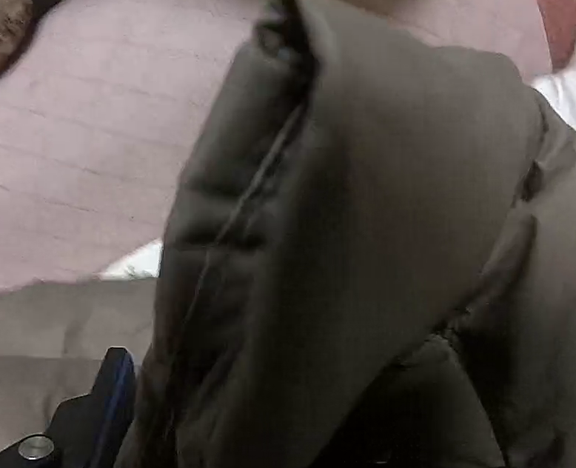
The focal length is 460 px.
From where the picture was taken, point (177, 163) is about thirty-two centimetres away.
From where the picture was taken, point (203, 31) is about thirty centimetres away.
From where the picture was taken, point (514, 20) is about twenty-nine centimetres away.
